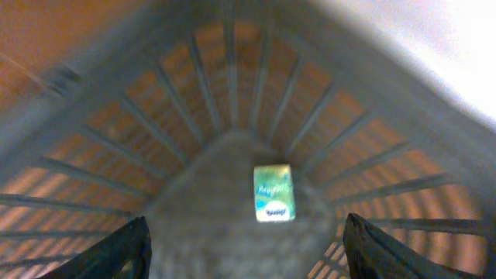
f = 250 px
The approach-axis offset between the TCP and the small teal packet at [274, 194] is 21.6 centimetres.
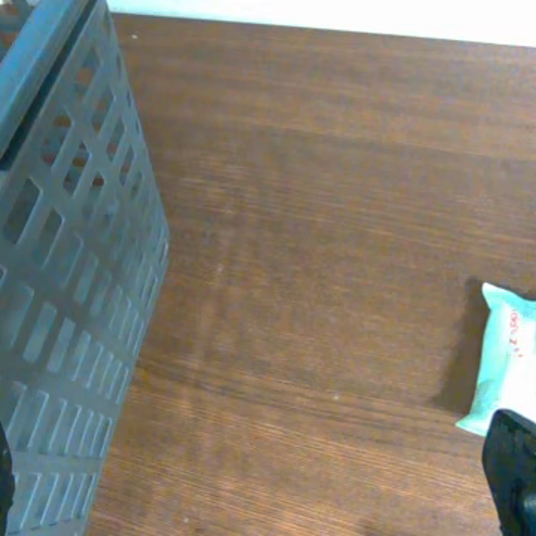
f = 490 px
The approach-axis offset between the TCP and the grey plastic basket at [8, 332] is 9.3 centimetres.
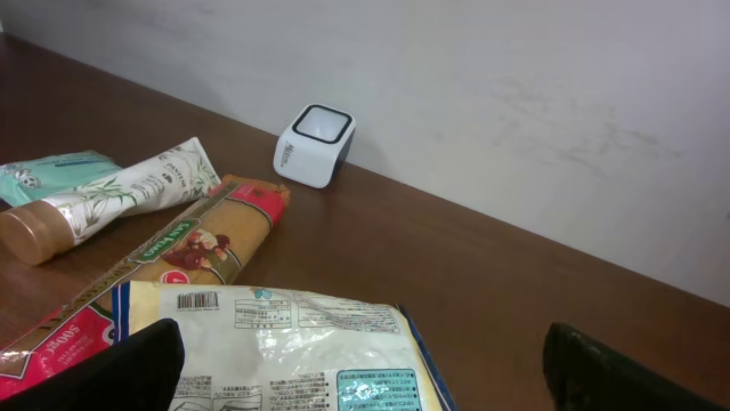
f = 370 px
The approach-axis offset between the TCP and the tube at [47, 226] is 18.6 centimetres.
